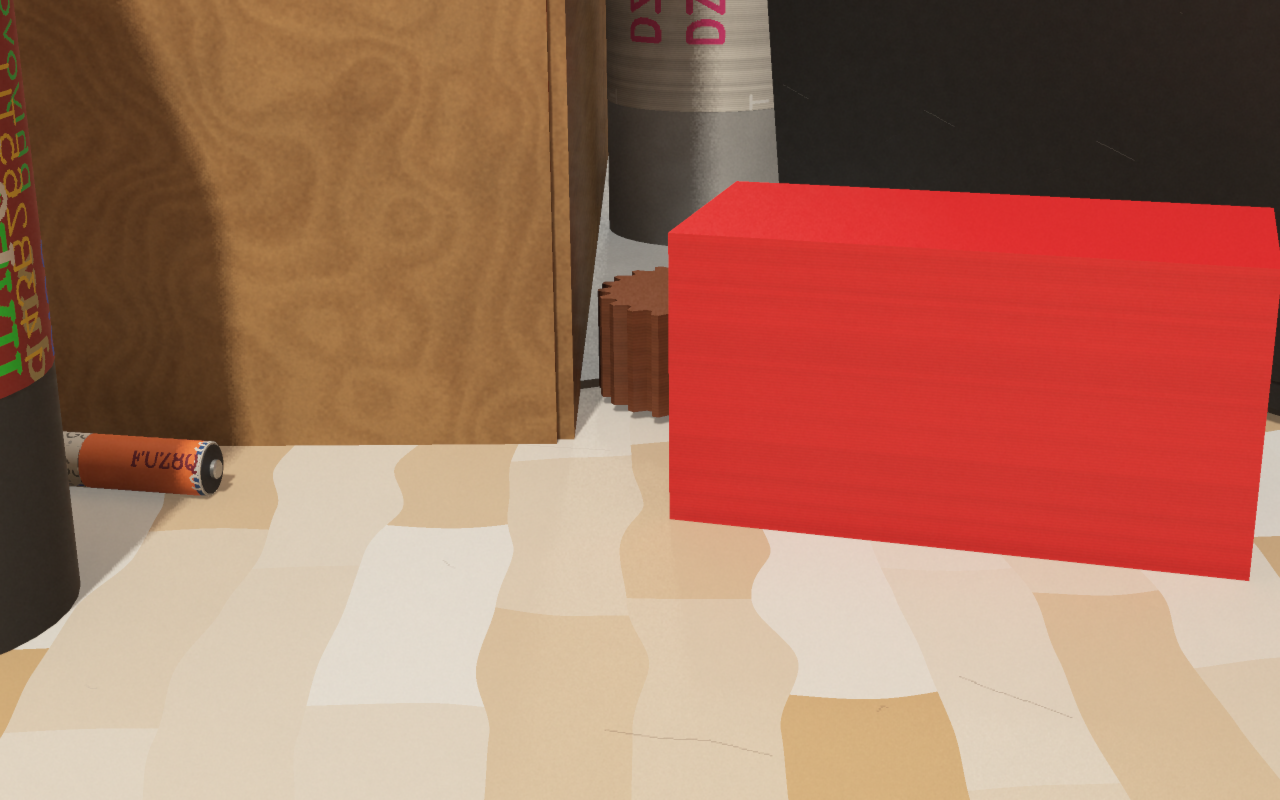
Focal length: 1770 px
Check: the block near 975,371 nearer than 4.9 inches to camera?
no
From the block near 975,371, how far is the battery near 143,463? In inches, please. Roughly is fine. Spell it out.
six inches
Depth to the battery near 143,463, please. In inches, please. Roughly is fine. Spell it out.
thirteen inches
Which is more close to camera, pixel 876,71 or pixel 1106,390?
pixel 1106,390
camera distance: pixel 387,159 less than pixel 45,452?
no
Could you estimate how far pixel 689,619 is from the camera? In inches, please. Roughly is fine. Spell it out.
eleven inches
